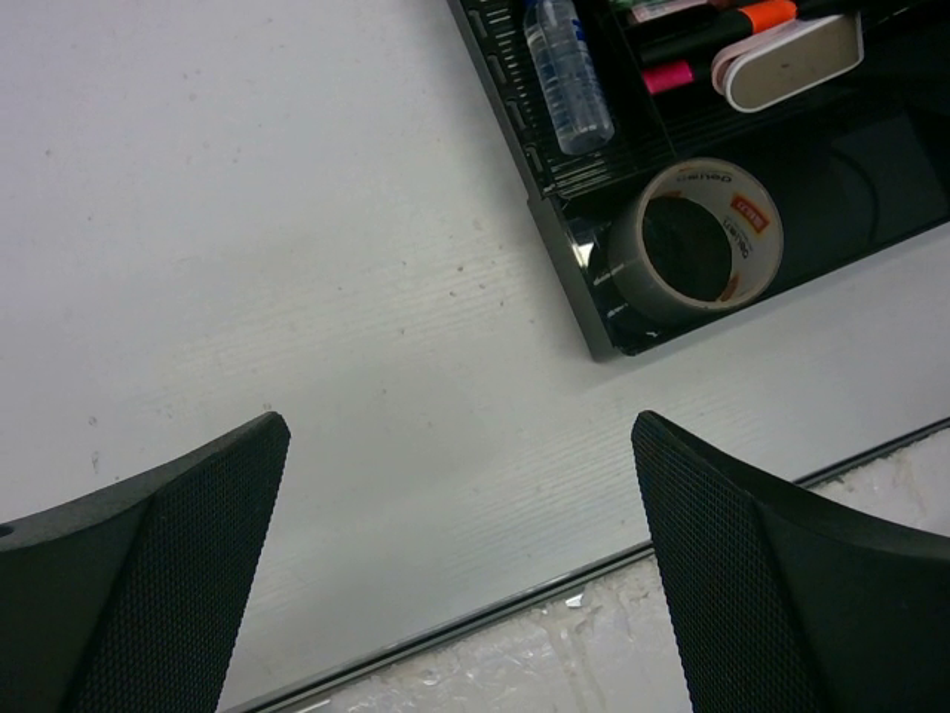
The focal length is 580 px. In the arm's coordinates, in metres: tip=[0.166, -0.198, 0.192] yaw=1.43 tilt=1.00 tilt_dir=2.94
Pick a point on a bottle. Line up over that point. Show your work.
Bottle: pixel (555, 37)
Going straight down, the gripper lands at: (437, 453)
Error right in the image ≈ 0.063 m
Error up in the image ≈ 0.233 m
Image right, in the arm's axes = (cos(yaw), sin(yaw)) = (cos(1.43), sin(1.43)) = (0.140, 0.990)
Image up, in the arm's axes = (-sin(yaw), cos(yaw)) = (-0.990, 0.140)
Move = error right × image right + error up × image up = 0.063 × (0.140, 0.990) + 0.233 × (-0.990, 0.140) = (-0.222, 0.095) m
Target = tip + move = (0.166, -0.198) + (-0.222, 0.095) = (-0.056, -0.103) m
Length of the move = √((-0.222)² + 0.095²) = 0.241 m
Lined up before the move (within 0.02 m)? 0.241 ≥ 0.02, so no
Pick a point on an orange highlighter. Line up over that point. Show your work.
Orange highlighter: pixel (728, 28)
Going straight down, the gripper lands at: (437, 453)
Error right in the image ≈ 0.168 m
Error up in the image ≈ 0.249 m
Image right, in the arm's axes = (cos(yaw), sin(yaw)) = (cos(1.43), sin(1.43)) = (0.140, 0.990)
Image up, in the arm's axes = (-sin(yaw), cos(yaw)) = (-0.990, 0.140)
Move = error right × image right + error up × image up = 0.168 × (0.140, 0.990) + 0.249 × (-0.990, 0.140) = (-0.223, 0.201) m
Target = tip + move = (0.166, -0.198) + (-0.223, 0.201) = (-0.057, 0.003) m
Length of the move = √((-0.223)² + 0.201²) = 0.300 m
Lined up before the move (within 0.02 m)? 0.300 ≥ 0.02, so no
